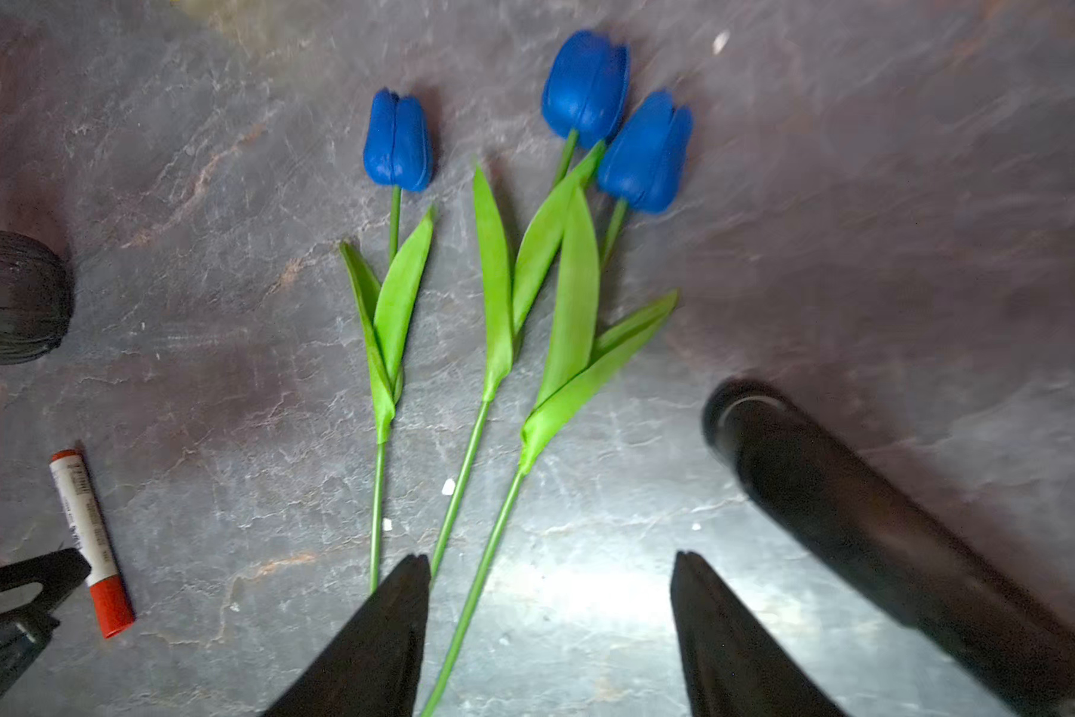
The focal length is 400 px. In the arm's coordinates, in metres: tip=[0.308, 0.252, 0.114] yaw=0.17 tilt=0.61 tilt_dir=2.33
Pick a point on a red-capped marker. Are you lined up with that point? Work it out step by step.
Red-capped marker: pixel (68, 469)
Spot straight below the gripper: (624, 474)
Error right in the image: about -0.438 m
Error up in the image: about -0.035 m
Image right, in the arm's axes = (cos(yaw), sin(yaw)) = (cos(0.17), sin(0.17)) = (0.986, 0.169)
Image up, in the arm's axes = (-sin(yaw), cos(yaw)) = (-0.169, 0.986)
Move = error right * image right + error up * image up = -0.438 * (0.986, 0.169) + (-0.035) * (-0.169, 0.986) = (-0.426, -0.109) m
New position = tip + move = (0.308, 0.252) + (-0.426, -0.109) = (-0.118, 0.143) m
Length of the move = sqrt((-0.426)^2 + (-0.109)^2) = 0.440 m
Lined up (within 0.02 m)? 0.440 >= 0.02, so no
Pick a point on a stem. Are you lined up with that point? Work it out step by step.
Stem: pixel (518, 479)
Spot straight below the gripper: (624, 474)
Error right in the image: about -0.050 m
Error up in the image: about -0.006 m
Image right, in the arm's axes = (cos(yaw), sin(yaw)) = (cos(0.17), sin(0.17)) = (0.986, 0.169)
Image up, in the arm's axes = (-sin(yaw), cos(yaw)) = (-0.169, 0.986)
Move = error right * image right + error up * image up = -0.050 * (0.986, 0.169) + (-0.006) * (-0.169, 0.986) = (-0.048, -0.014) m
New position = tip + move = (0.308, 0.252) + (-0.048, -0.014) = (0.260, 0.238) m
Length of the move = sqrt((-0.048)^2 + (-0.014)^2) = 0.050 m
Lined up (within 0.02 m)? 0.050 >= 0.02, so no
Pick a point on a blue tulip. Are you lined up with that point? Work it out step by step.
Blue tulip: pixel (399, 150)
Spot straight below the gripper: (624, 474)
Error right in the image: about -0.106 m
Error up in the image: about 0.146 m
Image right, in the arm's axes = (cos(yaw), sin(yaw)) = (cos(0.17), sin(0.17)) = (0.986, 0.169)
Image up, in the arm's axes = (-sin(yaw), cos(yaw)) = (-0.169, 0.986)
Move = error right * image right + error up * image up = -0.106 * (0.986, 0.169) + 0.146 * (-0.169, 0.986) = (-0.129, 0.126) m
New position = tip + move = (0.308, 0.252) + (-0.129, 0.126) = (0.179, 0.378) m
Length of the move = sqrt((-0.129)^2 + 0.126^2) = 0.180 m
Lined up (within 0.02 m)? 0.180 >= 0.02, so no
